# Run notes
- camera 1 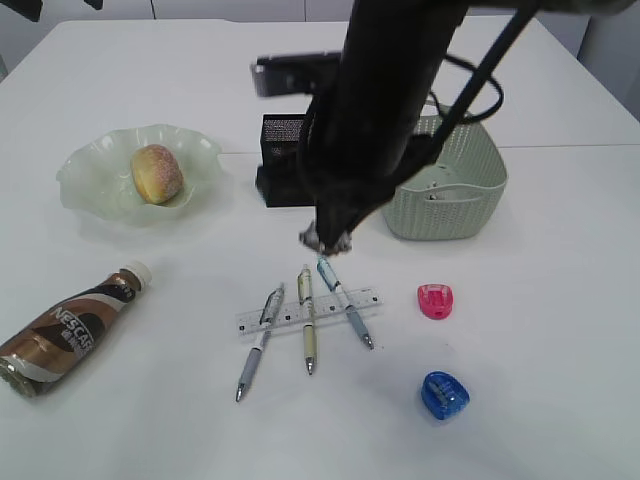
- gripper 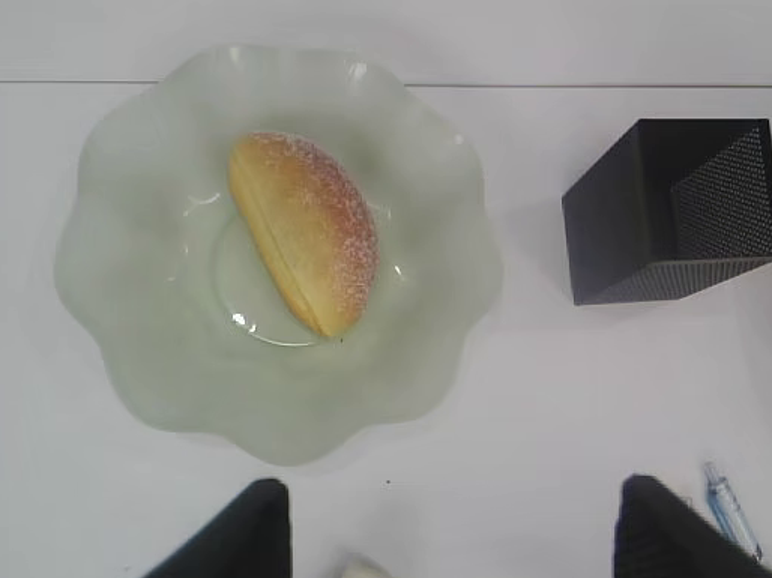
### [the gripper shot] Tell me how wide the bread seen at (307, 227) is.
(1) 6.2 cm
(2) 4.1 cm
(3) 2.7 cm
1

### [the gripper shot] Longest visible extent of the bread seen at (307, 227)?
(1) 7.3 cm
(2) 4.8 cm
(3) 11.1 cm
3

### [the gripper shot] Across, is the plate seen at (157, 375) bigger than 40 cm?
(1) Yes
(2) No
2

